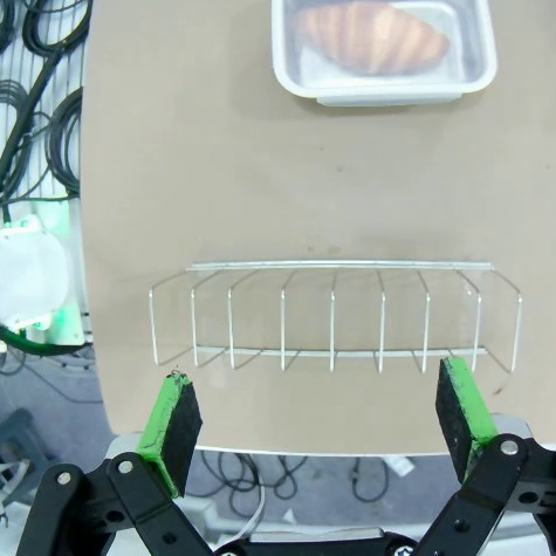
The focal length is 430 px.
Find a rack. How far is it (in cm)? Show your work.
Location: (345, 310)
Opposite edges: (335, 368), (336, 261)
Size in the image = √((336 - 335)² + (368 - 261)²) = 107 px
Real size ≈ 10.9 cm
Distance = focal length · real size / size in the image = 430 · 10.9 / 107 = 43.8 cm
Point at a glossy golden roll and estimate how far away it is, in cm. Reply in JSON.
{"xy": [371, 38], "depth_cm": 33.1}
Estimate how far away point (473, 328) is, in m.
0.408
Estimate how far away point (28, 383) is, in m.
1.474
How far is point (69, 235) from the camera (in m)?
0.569
